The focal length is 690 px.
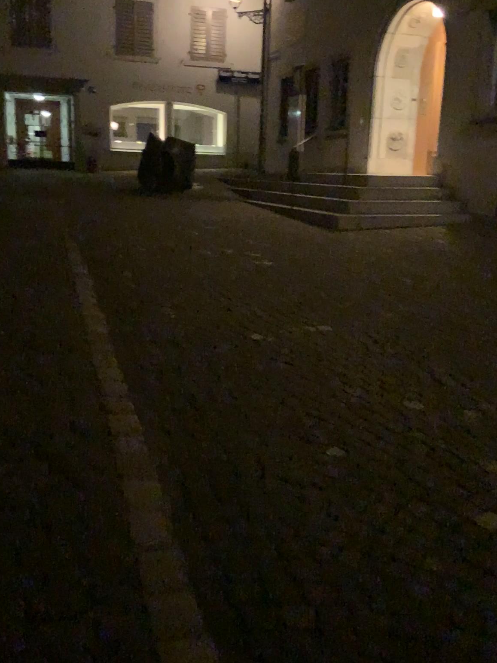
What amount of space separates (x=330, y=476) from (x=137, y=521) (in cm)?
81

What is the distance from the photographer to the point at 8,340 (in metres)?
4.09

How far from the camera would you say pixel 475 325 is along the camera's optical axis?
4.93m

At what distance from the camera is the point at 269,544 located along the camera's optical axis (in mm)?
2305

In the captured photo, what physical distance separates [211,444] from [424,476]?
0.90 metres

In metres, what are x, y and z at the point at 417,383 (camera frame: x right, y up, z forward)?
(0.93, -0.28, 3.81)

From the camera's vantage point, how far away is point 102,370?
3761mm

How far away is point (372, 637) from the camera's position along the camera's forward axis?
190cm

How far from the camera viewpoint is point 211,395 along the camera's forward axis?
11.6ft

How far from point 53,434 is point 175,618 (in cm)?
123

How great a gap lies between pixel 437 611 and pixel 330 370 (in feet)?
6.74

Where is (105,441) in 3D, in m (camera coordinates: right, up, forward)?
(-0.61, -0.46, 2.93)

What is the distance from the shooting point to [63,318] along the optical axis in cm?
457

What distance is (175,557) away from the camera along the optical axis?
2197mm

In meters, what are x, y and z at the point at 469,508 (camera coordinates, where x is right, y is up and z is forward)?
(0.81, -0.65, 2.56)

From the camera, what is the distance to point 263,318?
15.9 feet

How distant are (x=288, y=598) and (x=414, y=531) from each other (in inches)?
23.4
